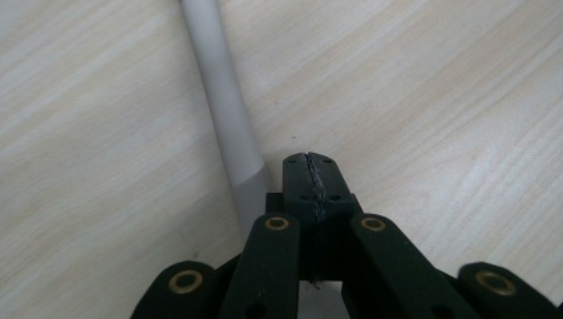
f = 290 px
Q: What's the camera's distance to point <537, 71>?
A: 13.4 cm
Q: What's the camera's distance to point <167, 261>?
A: 11.3 cm
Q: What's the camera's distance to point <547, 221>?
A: 12.5 cm
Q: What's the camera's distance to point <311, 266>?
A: 8.1 cm
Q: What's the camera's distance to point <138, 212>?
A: 11.5 cm
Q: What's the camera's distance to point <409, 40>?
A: 13.2 cm
